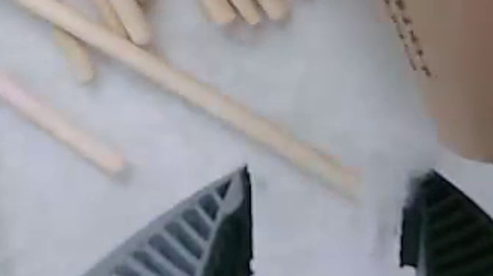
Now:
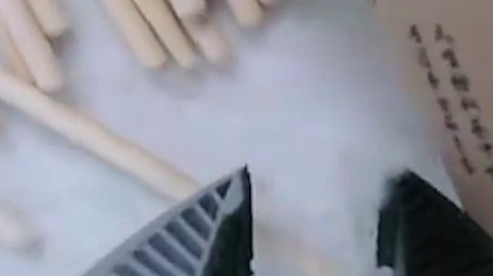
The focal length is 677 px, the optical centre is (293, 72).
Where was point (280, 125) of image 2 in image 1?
[327, 69]
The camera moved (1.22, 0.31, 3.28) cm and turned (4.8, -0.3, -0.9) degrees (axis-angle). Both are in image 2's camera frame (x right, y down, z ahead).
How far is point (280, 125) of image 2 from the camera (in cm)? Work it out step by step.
In image 1: (327, 69)
Lens distortion: small
Without the rotation = (327, 69) rotated by (-4.8, 0.3, 0.9) degrees = (330, 126)
Disparity in x = 330 - 280 = 50 px
Pixels from centre = 330 - 293 = 37 px
Depth = (focal length * move right - pixels from centre * move ahead) / disparity = (677 * 1.22 - 37 * 3.28) / 50 = (825.94 - 121.36) / 50 = 704.58 / 50 = 14.1 cm
